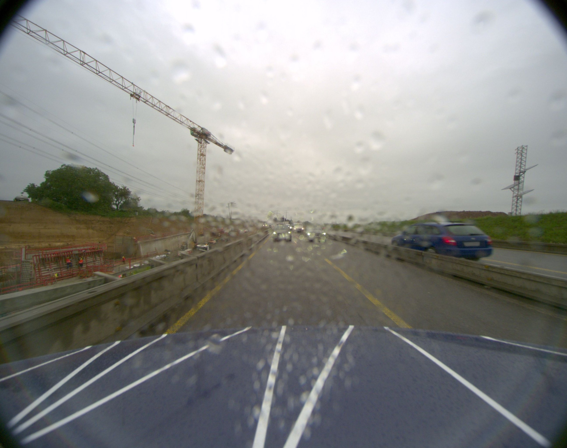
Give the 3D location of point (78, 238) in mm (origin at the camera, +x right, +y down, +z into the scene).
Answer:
(-51867, 2987, 50030)

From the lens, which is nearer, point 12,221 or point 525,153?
point 525,153

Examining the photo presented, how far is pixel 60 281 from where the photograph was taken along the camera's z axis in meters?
29.8

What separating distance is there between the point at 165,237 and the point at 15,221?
97.5 feet

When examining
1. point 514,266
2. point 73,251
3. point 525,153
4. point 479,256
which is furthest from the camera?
point 73,251

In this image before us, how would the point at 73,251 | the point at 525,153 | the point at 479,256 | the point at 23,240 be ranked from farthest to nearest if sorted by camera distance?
the point at 23,240 > the point at 73,251 > the point at 525,153 > the point at 479,256

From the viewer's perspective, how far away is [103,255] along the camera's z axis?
38189 mm

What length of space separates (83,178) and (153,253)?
30.7 metres

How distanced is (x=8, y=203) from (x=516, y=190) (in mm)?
98124

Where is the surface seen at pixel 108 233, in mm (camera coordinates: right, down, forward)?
(-48803, 2007, 55240)

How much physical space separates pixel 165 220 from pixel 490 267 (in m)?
85.2

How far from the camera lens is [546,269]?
4854 millimetres

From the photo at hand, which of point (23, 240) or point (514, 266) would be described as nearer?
point (514, 266)

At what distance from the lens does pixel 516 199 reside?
2736cm

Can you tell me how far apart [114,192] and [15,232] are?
1258 inches

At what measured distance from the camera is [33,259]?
28.9m

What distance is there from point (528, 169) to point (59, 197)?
110 metres

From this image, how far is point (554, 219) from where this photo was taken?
51.4 feet

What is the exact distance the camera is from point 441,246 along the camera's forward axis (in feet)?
22.7

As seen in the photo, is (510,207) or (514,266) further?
(510,207)

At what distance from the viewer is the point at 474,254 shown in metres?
5.74

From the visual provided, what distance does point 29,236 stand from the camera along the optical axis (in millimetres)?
44554

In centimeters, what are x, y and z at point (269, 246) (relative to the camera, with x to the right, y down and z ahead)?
(-115, 152, 1482)
